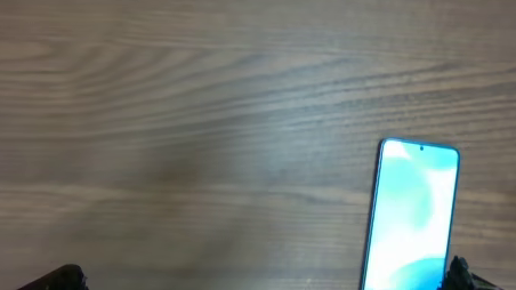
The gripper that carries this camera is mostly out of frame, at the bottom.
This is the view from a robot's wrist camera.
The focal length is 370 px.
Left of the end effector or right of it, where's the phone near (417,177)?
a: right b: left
a
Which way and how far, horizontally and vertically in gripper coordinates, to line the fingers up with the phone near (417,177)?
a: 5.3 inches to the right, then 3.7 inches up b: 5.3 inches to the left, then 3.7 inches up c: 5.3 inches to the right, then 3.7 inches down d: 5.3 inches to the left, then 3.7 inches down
c
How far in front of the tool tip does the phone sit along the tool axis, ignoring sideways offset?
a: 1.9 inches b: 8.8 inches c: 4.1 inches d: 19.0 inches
b
